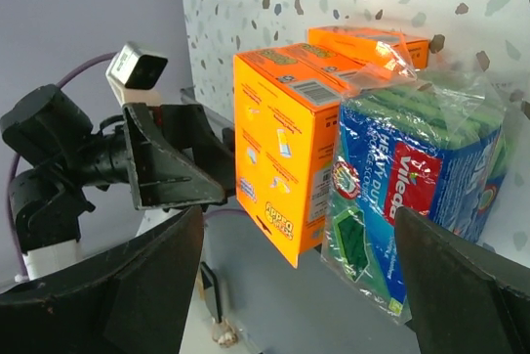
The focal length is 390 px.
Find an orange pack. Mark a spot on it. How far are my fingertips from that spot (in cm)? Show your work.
Where the fingertips would meet: pixel (297, 212), depth ≈ 14.9 cm
Orange pack: pixel (286, 97), depth ≈ 24.9 cm
Forward = object depth − fingertip depth = 24.9 − 14.9 = 10.0 cm
Right of the fingertips ≈ -0.8 cm
Down from the fingertips ≈ -6.2 cm
Straight-line distance = √(forward² + right² + down²) = √(10.0² + (-0.8)² + (-6.2)²) = 11.8 cm
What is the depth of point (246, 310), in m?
0.83
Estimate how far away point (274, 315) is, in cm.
71.2
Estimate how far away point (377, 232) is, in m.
0.23
